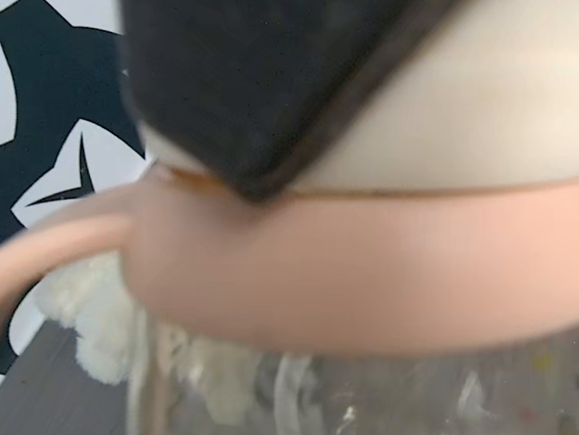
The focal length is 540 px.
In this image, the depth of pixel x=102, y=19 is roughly five hundred seventy-one millimetres.
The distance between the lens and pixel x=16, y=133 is five hundred forty-two millimetres.
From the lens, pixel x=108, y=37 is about five hundred seventy-nine millimetres away.
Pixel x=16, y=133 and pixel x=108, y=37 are one hundred twenty-seven millimetres apart.
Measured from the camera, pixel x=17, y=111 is five hundred thirty-nine millimetres away.
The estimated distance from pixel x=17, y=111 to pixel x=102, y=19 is one hundred nineteen millimetres.
